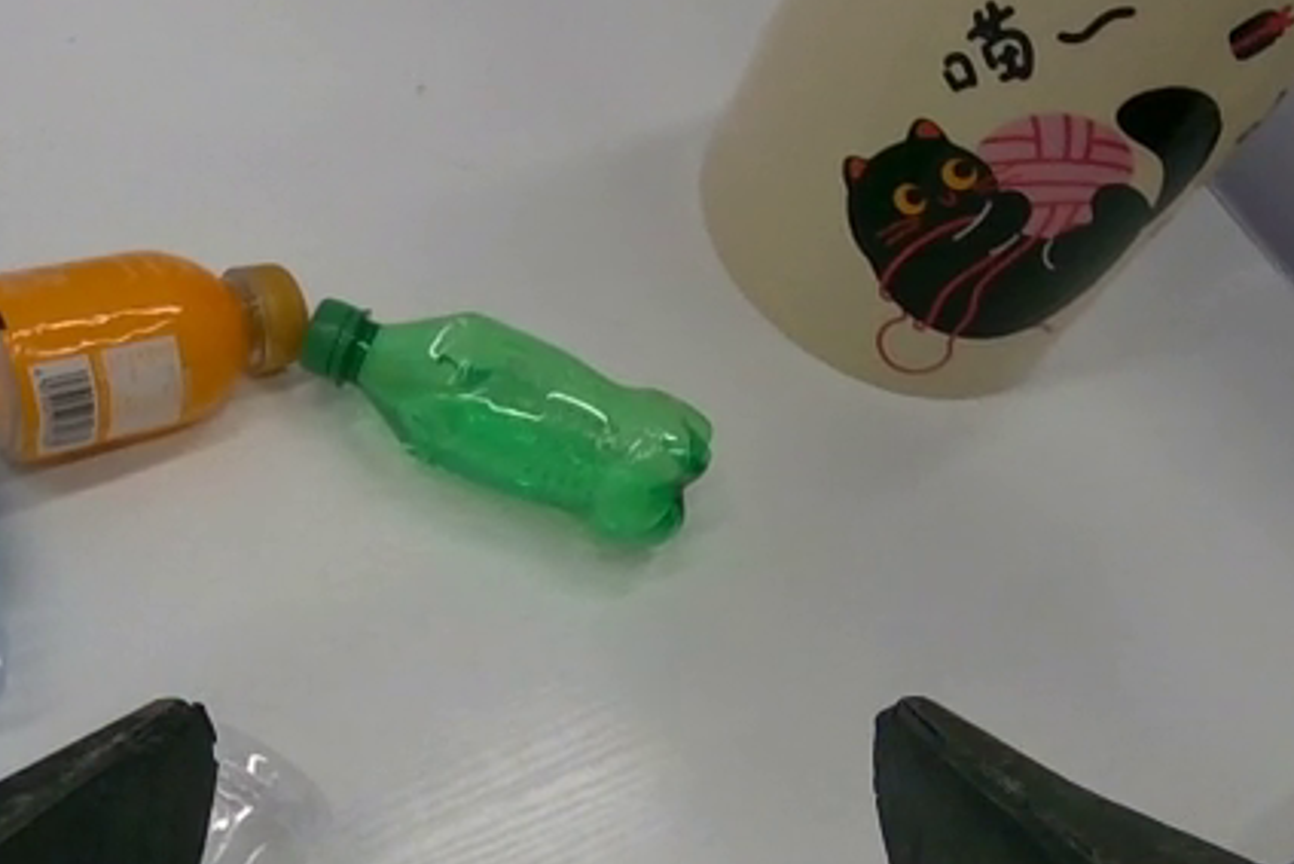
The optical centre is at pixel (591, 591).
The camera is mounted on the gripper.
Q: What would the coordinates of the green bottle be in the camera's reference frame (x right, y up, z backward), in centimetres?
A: (-2.6, 6.5, -44.7)
